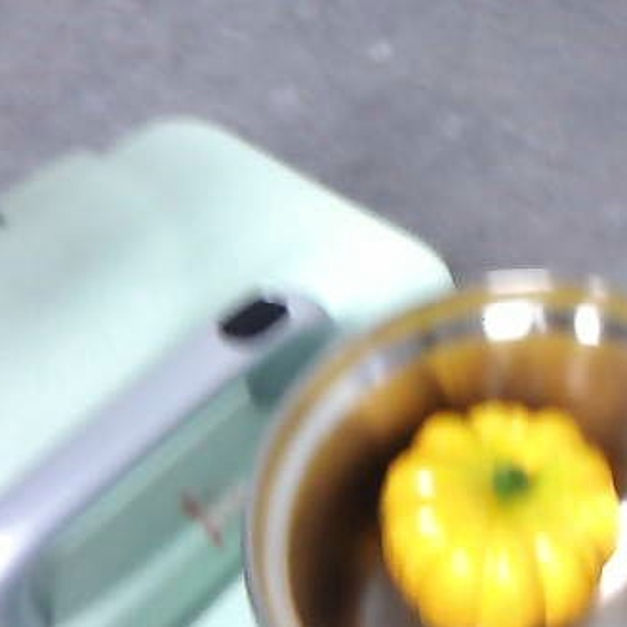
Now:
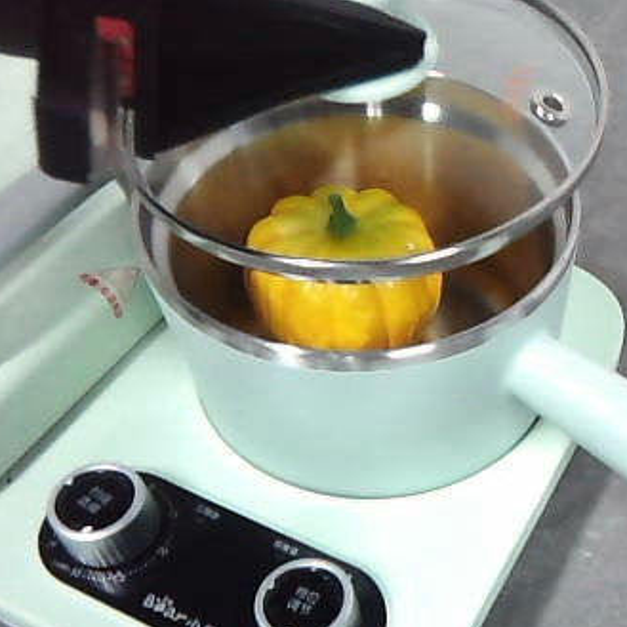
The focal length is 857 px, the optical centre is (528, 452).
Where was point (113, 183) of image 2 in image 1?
[236, 373]
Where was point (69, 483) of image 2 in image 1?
out of view
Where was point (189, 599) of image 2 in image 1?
out of view
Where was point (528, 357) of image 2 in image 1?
out of view
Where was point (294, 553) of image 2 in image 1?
out of view
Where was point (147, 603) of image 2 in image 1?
out of view
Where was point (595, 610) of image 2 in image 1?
out of view
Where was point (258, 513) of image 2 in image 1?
out of view
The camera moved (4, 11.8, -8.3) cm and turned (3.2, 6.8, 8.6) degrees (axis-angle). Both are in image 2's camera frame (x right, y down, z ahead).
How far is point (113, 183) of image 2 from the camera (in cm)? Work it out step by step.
Match in image 1: (236, 373)
Lens distortion: small
Corrected for the turn = (236, 373) rotated by (-3.2, -6.8, -8.6) degrees = (113, 473)
Shift in y = 473 - 183 = 290 px
Pixels from centre = 473 - 452 = 21 px
Depth = (focal length * move down - pixels from centre * move ahead) / shift = (857 * 11.8 - 21 * (-8.3)) / 290 = (10112.6 - (-174.3)) / 290 = 10286.9 / 290 = 35.5 cm
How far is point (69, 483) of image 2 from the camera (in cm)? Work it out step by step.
Match in image 1: out of view, so can't triangulate
Estimated depth ~ 30.6 cm
